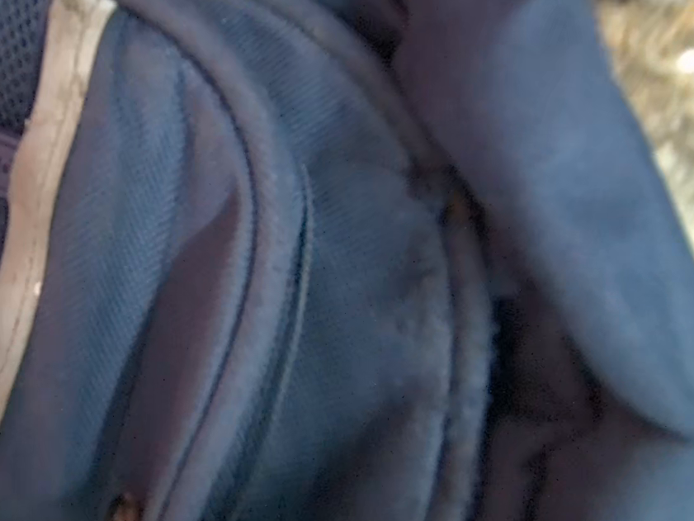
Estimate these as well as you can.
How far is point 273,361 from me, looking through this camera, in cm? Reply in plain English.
Along the camera's viewing axis, point 273,361 is 9.7 centimetres out.

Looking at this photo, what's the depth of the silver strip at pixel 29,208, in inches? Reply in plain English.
Along the camera's viewing axis, the silver strip at pixel 29,208 is 3.3 inches out.

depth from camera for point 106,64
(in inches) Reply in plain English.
Looking through the camera, point 106,64 is about 3.2 inches away.

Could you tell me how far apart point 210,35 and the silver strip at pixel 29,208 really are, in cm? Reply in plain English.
Point 210,35 and the silver strip at pixel 29,208 are 4.1 centimetres apart.

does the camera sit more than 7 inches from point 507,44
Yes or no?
no

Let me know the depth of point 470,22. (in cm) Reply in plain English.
From the viewpoint of this photo, point 470,22 is 8.3 centimetres away.

